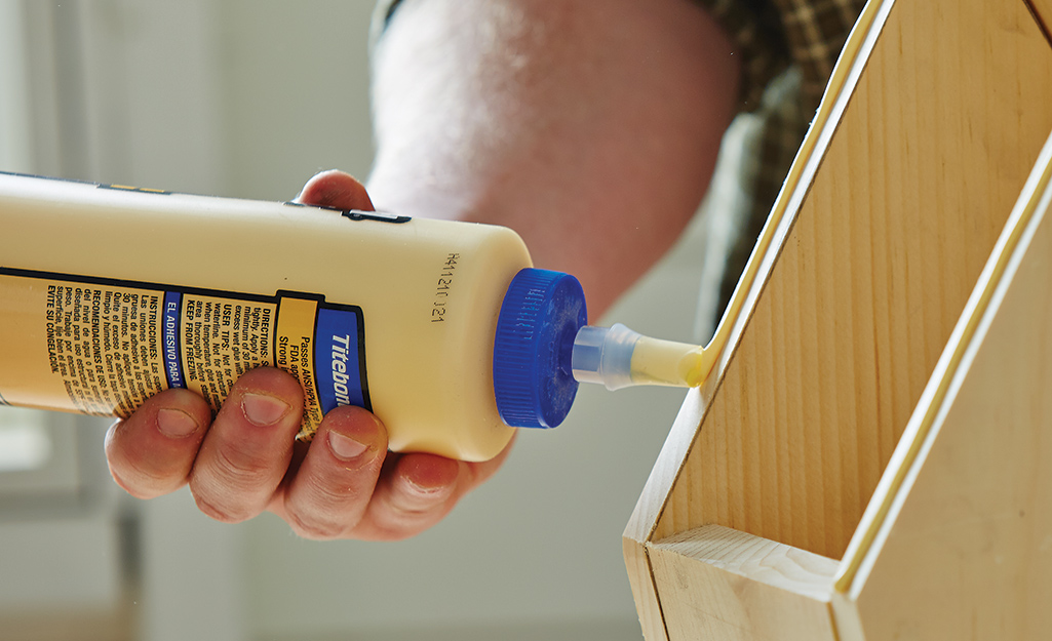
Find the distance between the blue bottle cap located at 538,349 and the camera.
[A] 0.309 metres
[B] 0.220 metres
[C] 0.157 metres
A
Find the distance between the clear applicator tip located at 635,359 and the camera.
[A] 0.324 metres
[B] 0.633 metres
A
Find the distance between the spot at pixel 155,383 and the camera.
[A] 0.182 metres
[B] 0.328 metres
B
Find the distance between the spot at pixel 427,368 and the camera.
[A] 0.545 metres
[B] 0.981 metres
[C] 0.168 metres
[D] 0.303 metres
D
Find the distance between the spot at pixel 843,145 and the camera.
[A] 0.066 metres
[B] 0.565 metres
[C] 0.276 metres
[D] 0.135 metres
C
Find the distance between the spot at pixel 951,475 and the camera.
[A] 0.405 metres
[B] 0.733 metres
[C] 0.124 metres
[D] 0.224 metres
D
